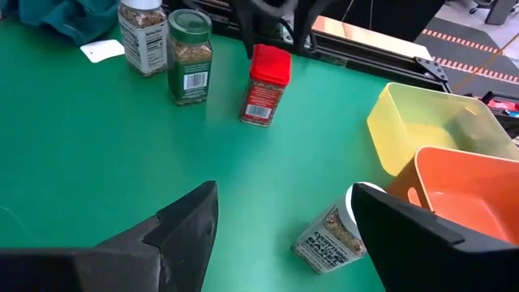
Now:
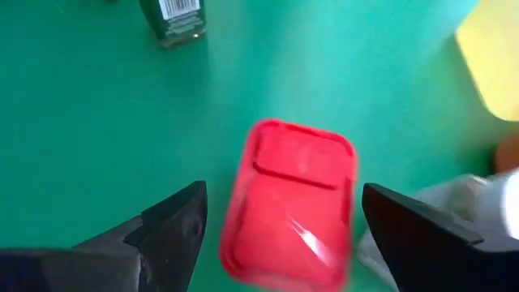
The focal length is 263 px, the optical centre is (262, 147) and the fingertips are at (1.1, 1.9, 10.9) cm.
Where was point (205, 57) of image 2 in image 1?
[204, 115]
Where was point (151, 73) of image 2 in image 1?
[167, 120]
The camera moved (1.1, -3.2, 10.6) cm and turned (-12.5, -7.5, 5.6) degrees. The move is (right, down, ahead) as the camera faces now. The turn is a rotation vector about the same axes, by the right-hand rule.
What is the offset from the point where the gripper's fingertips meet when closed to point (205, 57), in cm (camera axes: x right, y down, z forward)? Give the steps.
Match in image 1: (204, 115)
Lens distortion: small
With the camera's turn undone = (204, 115) rotated by (12.5, 7.5, -5.6) degrees = (232, 60)
Disparity in x = 232 - 205 = 27 px
Pixels from centre = 232 - 262 = -30 px
Depth = (focal length × move right - pixels from centre × move ahead) / disparity = (263 × 1.1 - (-30) × 10.6) / 27 = (289.3 - (-318)) / 27 = 607.3 / 27 = 22.5 cm
Right of the camera = (x - centre x) × depth / focal length = (205 - 262) × 22.5 / 263 = -4.9 cm
Down from the camera = (y - centre y) × depth / focal length = (57 - 147) × 22.5 / 263 = -7.7 cm
Offset = (right, down, depth) - fingertips = (-4.9, -7.7, 22.5) - (1.1, 1.9, 10.9) = (-6.0, -9.6, 11.6) cm
Between the fingers? no
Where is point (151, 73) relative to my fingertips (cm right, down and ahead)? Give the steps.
Match in image 1: (167, 120)
Lens distortion: small
With the camera's turn undone = (167, 120) rotated by (12.5, 7.5, -5.6) degrees = (196, 70)
Disparity in x = 196 - 151 = 45 px
Pixels from centre = 196 - 262 = -66 px
Depth = (focal length × move right - pixels from centre × move ahead) / disparity = (263 × 1.1 - (-66) × 10.6) / 45 = (289.3 - (-699.6)) / 45 = 988.9 / 45 = 22.0 cm
Right of the camera = (x - centre x) × depth / focal length = (151 - 262) × 22.0 / 263 = -9.3 cm
Down from the camera = (y - centre y) × depth / focal length = (73 - 147) × 22.0 / 263 = -6.2 cm
Offset = (right, down, depth) - fingertips = (-9.3, -6.2, 22.0) - (1.1, 1.9, 10.9) = (-10.4, -8.1, 11.1) cm
Between the fingers? no
